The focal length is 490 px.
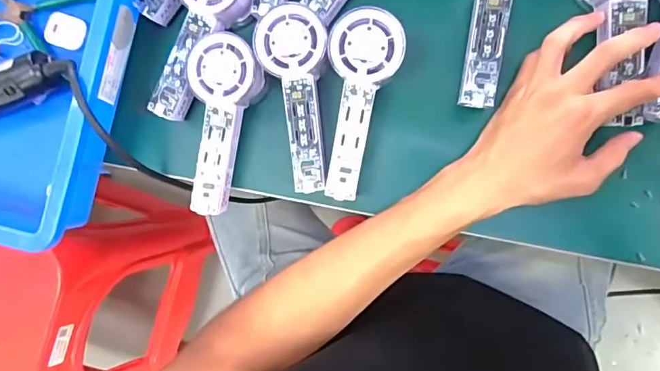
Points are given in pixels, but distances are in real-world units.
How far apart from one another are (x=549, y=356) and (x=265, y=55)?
15.18 inches

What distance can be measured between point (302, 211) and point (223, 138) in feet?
0.842

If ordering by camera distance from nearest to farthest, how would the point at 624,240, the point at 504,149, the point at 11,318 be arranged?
the point at 504,149 → the point at 624,240 → the point at 11,318

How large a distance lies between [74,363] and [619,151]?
0.817 m

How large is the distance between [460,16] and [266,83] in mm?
180

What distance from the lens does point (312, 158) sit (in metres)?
0.402

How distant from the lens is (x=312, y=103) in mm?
401

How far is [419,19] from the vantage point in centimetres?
43.3

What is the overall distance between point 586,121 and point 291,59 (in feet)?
0.717

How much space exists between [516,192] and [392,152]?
11.2cm

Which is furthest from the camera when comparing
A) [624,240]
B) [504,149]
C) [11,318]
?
[11,318]

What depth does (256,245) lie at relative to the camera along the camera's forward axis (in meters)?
0.615

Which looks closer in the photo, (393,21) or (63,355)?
(393,21)

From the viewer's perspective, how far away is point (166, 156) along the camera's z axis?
45.8cm

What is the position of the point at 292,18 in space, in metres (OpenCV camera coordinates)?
(-0.030, -0.131, 0.382)

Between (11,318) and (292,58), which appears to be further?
(11,318)

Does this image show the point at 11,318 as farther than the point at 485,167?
Yes

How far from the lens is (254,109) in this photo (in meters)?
0.445

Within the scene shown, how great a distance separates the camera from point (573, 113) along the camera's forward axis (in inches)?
13.86

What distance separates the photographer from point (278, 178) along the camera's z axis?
47.1 centimetres

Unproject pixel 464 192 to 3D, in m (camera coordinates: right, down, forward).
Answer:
(0.100, 0.005, 0.377)

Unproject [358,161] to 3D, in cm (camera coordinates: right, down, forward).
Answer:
(2.2, -2.0, 39.7)

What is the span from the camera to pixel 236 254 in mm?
622
